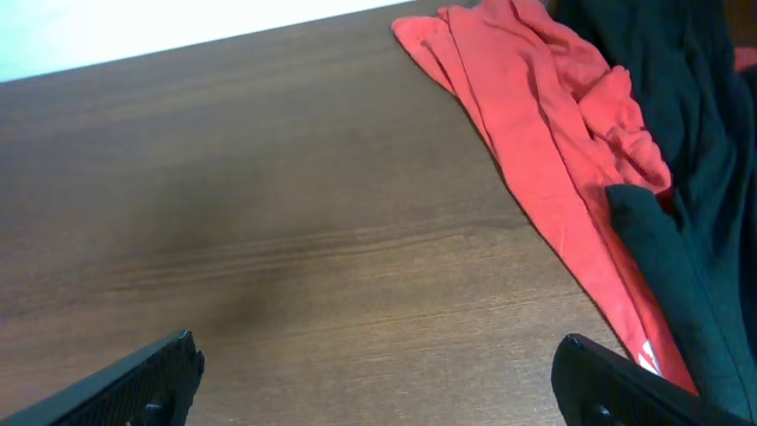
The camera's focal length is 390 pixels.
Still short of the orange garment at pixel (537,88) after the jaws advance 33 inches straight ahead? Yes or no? No
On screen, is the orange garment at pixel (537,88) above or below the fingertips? Above
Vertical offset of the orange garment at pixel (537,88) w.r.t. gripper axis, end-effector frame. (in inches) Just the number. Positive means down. -0.7
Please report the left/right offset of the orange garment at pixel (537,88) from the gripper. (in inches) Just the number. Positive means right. 7.3
